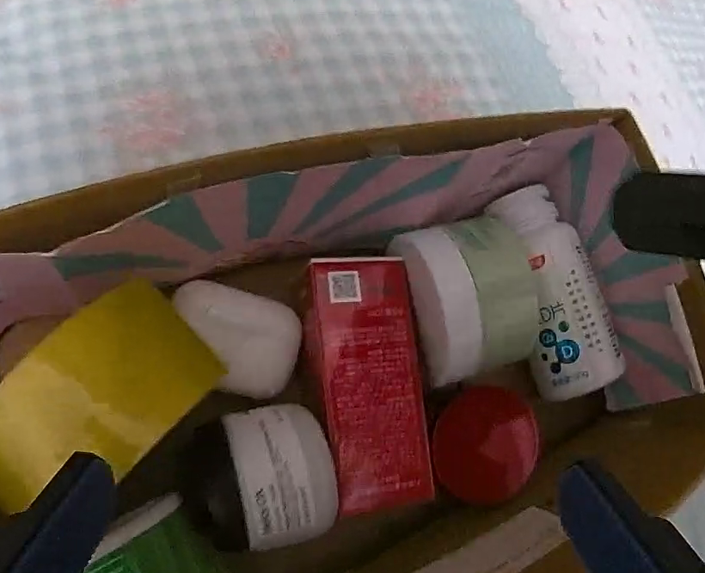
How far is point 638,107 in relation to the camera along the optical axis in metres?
0.365

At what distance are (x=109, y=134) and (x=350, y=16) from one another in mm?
161

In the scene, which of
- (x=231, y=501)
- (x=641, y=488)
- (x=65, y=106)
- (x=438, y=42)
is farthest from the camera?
(x=438, y=42)

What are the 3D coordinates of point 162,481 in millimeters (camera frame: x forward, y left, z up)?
(184, 73, -74)

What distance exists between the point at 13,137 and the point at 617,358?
0.313 meters

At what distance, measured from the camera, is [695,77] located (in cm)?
41.9

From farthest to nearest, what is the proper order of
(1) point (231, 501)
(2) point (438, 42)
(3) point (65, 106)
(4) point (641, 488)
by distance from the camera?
(2) point (438, 42) > (3) point (65, 106) > (4) point (641, 488) > (1) point (231, 501)

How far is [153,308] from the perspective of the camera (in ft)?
0.489

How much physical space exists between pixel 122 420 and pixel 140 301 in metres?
0.038

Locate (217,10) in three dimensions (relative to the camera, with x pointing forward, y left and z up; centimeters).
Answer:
(26.7, 7.6, 15.9)

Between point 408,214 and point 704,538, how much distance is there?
0.961 ft

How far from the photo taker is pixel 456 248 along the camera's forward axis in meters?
0.213

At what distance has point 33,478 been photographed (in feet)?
0.368

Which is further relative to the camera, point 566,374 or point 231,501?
point 566,374

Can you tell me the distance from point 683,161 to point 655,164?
0.218m

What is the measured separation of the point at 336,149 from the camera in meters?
0.163

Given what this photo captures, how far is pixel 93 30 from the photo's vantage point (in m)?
0.240

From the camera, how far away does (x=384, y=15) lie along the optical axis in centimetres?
30.3

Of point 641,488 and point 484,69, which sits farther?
point 484,69

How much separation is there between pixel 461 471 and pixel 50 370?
0.528 ft

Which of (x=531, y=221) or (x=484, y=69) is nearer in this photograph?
(x=531, y=221)

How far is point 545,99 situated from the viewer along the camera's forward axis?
327mm

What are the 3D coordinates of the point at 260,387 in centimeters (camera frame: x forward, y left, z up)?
(19.4, 3.4, -3.8)
